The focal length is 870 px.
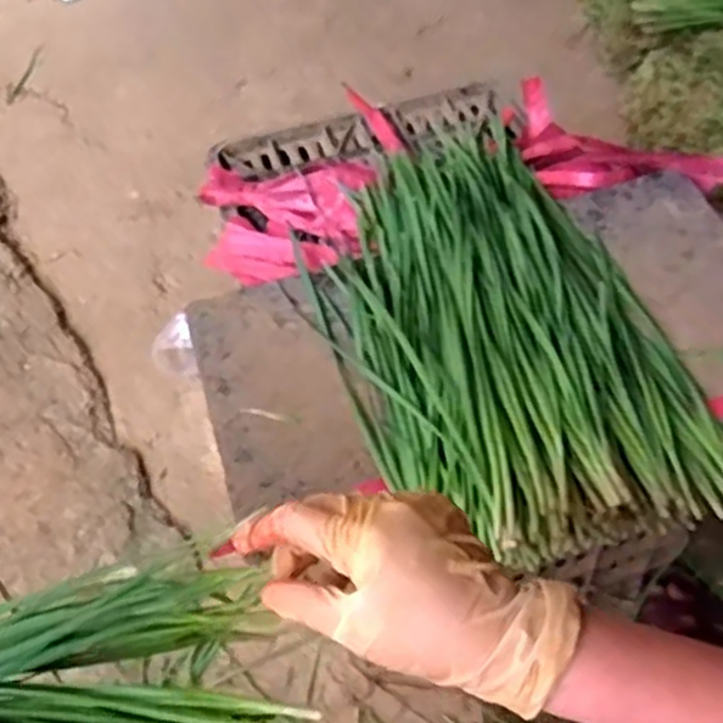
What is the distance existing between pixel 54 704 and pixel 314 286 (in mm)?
437

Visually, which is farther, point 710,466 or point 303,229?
point 303,229

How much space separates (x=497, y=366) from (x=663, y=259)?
208mm

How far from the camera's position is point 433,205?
0.727m

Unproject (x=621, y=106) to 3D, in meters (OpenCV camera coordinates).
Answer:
(0.382, -0.375, 1.286)

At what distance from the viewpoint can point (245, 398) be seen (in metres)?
0.665

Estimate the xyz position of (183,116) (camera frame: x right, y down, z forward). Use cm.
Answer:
(-27.2, -37.3, 132.4)

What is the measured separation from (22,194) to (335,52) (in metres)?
0.529

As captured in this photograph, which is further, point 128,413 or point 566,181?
point 128,413

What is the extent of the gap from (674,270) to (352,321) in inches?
10.46

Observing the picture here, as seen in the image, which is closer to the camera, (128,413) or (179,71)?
(128,413)

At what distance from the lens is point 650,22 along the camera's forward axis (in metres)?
1.048

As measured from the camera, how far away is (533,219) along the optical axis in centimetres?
71.1

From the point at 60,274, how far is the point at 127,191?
17.0 centimetres

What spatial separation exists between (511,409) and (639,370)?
120 millimetres

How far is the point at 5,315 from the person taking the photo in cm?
104.9

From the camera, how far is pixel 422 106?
89.9 cm

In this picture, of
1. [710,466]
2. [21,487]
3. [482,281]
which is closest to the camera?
[710,466]

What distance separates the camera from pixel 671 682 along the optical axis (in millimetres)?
350

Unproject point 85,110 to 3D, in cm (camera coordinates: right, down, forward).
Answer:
(-42.2, -38.4, 132.8)

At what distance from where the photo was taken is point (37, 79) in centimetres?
137.8

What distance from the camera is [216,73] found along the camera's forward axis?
4.518 ft

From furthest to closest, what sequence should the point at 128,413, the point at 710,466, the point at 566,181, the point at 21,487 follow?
1. the point at 128,413
2. the point at 21,487
3. the point at 566,181
4. the point at 710,466
